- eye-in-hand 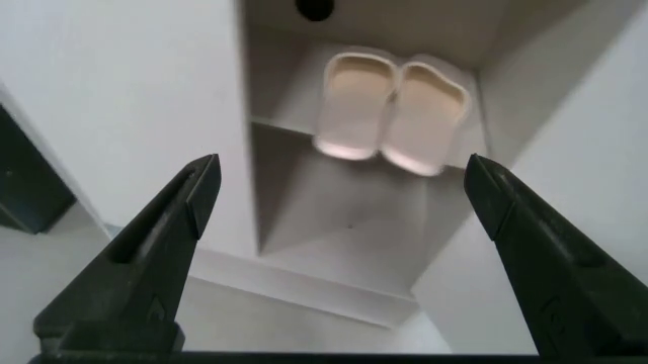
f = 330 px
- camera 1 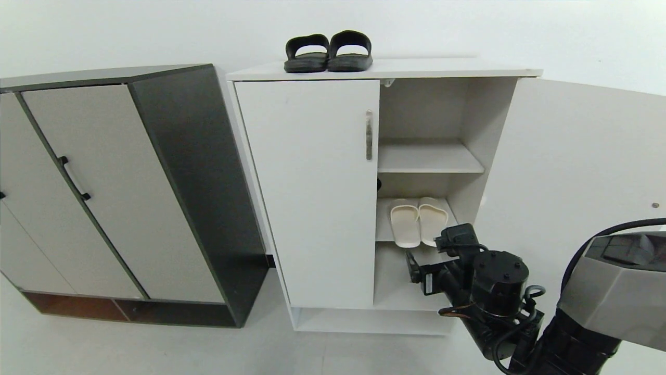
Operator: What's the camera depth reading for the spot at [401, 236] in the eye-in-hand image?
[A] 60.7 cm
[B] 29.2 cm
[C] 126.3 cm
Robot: [A] 60.7 cm
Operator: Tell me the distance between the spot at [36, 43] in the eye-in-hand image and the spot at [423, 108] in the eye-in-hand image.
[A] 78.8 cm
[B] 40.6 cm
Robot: [B] 40.6 cm
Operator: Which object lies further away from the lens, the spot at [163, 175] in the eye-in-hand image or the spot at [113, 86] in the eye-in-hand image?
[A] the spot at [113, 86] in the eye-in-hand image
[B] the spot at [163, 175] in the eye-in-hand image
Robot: [B] the spot at [163, 175] in the eye-in-hand image
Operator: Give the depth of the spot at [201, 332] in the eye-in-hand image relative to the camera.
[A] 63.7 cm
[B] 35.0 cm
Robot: [A] 63.7 cm
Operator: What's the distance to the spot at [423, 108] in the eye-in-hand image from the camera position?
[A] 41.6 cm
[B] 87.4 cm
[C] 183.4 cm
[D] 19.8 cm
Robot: [A] 41.6 cm
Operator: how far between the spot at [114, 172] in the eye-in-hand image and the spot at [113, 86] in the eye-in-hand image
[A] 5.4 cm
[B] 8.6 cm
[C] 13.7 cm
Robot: [C] 13.7 cm
